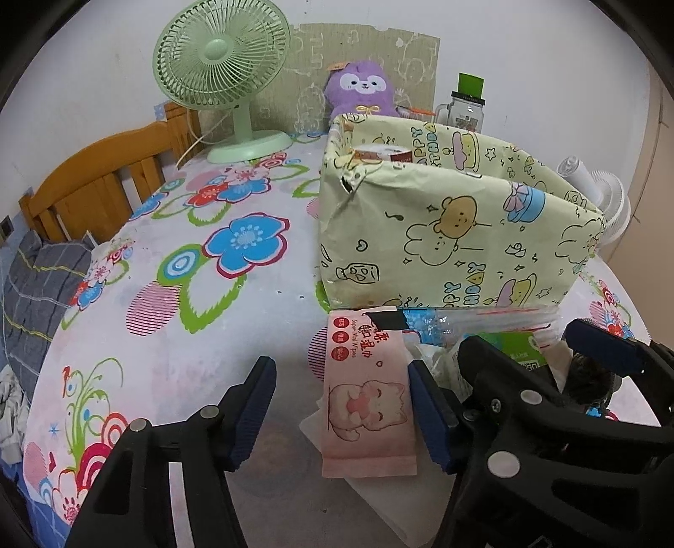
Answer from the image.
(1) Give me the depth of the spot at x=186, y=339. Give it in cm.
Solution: 15.3 centimeters
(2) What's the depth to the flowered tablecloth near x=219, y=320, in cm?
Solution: 16.5 centimeters
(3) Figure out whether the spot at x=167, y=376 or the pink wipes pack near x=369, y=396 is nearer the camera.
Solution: The pink wipes pack near x=369, y=396
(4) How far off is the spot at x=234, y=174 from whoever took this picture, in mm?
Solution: 344 millimeters
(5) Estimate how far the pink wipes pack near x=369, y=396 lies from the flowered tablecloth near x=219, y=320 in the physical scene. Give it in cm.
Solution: 11.6 centimeters
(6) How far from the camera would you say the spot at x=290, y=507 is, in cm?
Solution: 9.1 centimeters
